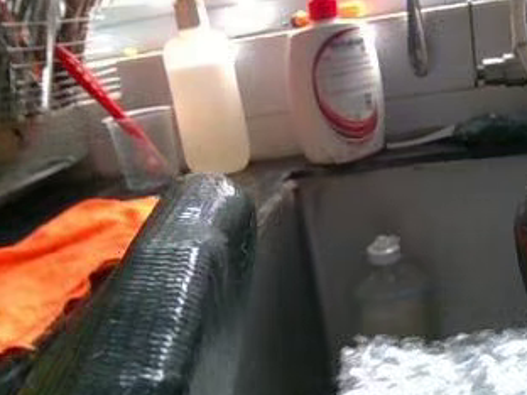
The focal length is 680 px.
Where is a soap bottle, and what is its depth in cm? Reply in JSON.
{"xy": [198, 58], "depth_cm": 66.3}
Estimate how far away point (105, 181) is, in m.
0.719
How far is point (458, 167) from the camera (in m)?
0.624
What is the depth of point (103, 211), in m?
0.562
